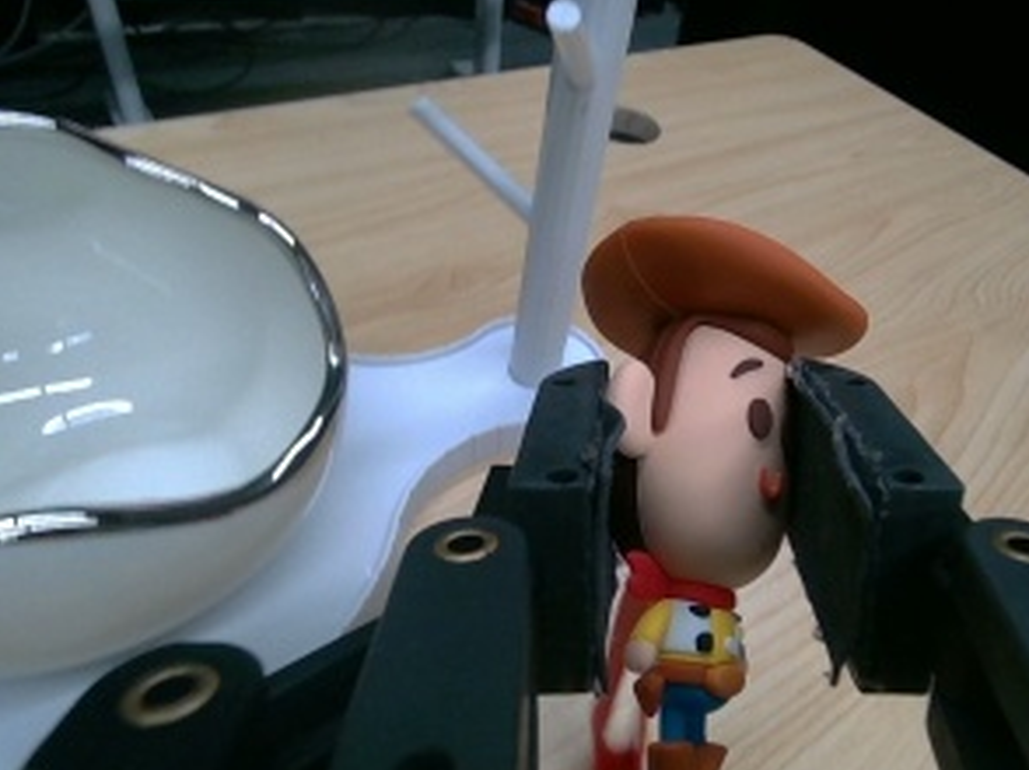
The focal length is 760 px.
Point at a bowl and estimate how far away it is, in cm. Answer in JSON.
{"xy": [113, 334], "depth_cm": 22.3}
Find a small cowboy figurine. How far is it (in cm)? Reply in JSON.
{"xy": [712, 302], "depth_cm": 11.0}
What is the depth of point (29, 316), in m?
0.211
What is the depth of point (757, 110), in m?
0.535
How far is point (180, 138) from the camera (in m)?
0.383
